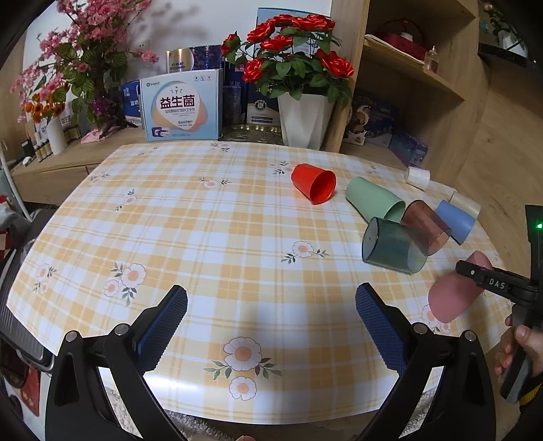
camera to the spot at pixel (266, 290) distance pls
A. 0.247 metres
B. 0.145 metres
A
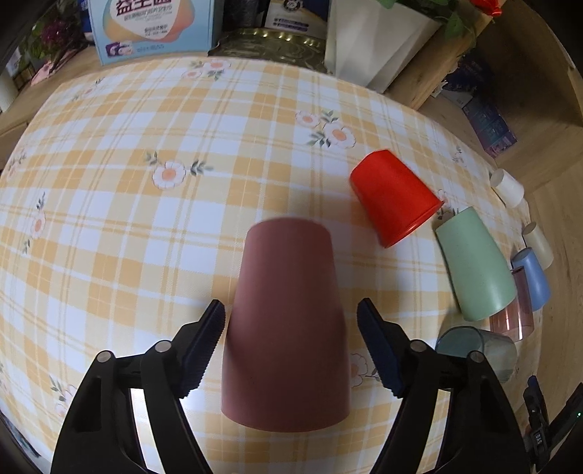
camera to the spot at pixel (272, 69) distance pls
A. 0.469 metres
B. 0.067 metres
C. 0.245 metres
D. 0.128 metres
C
